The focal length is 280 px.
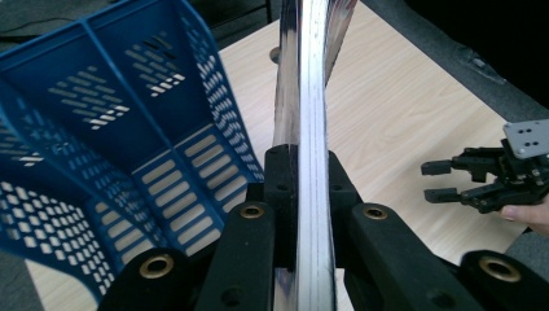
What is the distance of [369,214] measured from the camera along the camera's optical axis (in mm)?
76

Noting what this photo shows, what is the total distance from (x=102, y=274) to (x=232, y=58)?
1.428 feet

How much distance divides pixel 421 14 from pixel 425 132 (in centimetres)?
123.3

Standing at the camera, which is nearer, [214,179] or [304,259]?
[304,259]

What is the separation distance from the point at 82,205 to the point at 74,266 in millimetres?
146

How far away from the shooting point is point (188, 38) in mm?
315

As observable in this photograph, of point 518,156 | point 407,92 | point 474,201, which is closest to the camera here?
point 518,156

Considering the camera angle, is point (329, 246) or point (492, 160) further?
point (492, 160)

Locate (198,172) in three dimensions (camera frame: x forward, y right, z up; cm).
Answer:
(47.8, -12.9, -2.9)

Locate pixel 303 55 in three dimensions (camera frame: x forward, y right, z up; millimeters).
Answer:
(82, 8, 29)

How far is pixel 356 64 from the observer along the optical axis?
22.75 inches

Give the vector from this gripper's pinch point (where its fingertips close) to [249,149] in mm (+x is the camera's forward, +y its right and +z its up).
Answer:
(272, -44, 16)

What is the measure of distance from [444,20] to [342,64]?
3.698 ft

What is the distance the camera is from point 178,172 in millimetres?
476

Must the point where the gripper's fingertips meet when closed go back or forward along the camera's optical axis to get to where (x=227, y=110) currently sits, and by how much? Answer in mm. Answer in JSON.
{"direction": "forward", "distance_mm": 252}

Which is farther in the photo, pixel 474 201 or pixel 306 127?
pixel 474 201

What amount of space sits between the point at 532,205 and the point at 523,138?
0.085 metres

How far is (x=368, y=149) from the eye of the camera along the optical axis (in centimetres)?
50.3

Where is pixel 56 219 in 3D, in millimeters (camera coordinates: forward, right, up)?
(347, -272, -80)

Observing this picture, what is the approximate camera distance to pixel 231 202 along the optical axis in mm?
460

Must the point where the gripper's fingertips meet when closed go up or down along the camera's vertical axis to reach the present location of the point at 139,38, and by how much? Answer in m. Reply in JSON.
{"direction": "up", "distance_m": 0.133}

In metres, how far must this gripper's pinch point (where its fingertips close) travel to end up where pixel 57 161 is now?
0.231

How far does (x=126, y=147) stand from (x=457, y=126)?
577 mm

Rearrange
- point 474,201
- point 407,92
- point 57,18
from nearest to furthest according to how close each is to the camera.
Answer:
1. point 474,201
2. point 407,92
3. point 57,18

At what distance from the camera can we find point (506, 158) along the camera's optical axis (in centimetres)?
35.4

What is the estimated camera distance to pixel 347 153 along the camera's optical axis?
0.499 m

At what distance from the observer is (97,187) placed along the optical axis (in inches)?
11.26
